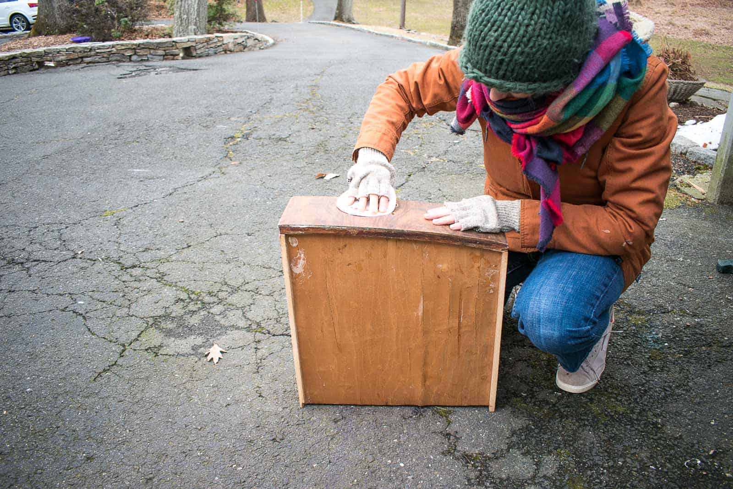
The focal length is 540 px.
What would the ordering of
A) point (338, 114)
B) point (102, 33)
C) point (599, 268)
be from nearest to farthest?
point (599, 268)
point (338, 114)
point (102, 33)

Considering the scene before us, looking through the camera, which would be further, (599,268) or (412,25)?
(412,25)

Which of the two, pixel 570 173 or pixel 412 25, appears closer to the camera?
pixel 570 173

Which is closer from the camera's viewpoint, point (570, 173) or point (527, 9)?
point (527, 9)

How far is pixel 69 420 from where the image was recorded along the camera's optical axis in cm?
199

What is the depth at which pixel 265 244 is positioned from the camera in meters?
3.30

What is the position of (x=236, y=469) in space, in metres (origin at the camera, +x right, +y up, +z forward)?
(-0.43, -0.74, 1.79)

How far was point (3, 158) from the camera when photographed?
4727 millimetres

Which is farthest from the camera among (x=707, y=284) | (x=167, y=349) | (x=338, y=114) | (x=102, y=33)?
(x=102, y=33)

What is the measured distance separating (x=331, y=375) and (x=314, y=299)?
0.34 meters

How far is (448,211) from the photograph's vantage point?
70.1 inches

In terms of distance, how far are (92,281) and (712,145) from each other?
5086 millimetres

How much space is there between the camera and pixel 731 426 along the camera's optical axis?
1921mm

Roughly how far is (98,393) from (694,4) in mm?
9168

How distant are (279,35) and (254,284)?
44.3 feet

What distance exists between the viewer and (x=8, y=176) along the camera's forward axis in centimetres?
434

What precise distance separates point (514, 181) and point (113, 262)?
90.1 inches

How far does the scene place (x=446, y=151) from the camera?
16.2 feet

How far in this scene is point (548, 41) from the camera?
1.41 metres

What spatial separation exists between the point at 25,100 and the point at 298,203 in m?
6.51

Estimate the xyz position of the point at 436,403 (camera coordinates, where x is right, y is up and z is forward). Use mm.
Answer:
(267, -603, 2051)

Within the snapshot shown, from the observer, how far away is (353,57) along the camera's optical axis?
10.4 m

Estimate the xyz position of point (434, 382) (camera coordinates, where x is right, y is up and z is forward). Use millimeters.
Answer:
(254, -512, 2002)
